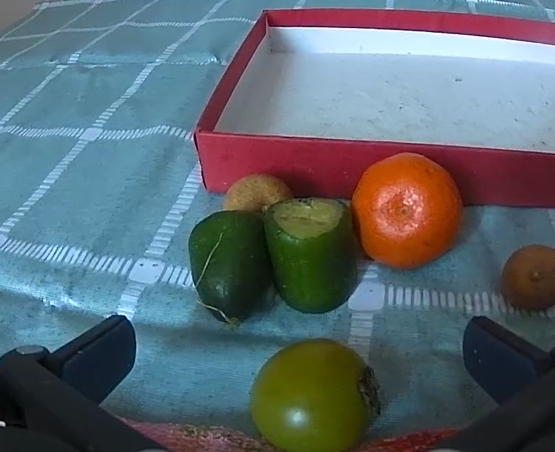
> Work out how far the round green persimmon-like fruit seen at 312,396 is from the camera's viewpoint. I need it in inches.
Around 4.9 inches.
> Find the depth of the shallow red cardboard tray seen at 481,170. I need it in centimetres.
Approximately 20.2 centimetres.
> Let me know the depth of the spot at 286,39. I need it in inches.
That's 14.1 inches.
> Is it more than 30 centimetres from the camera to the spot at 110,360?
Nope.
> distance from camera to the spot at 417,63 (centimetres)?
33.5 centimetres from the camera.
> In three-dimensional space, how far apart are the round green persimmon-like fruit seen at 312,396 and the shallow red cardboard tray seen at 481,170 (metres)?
I'd say 0.130 metres.
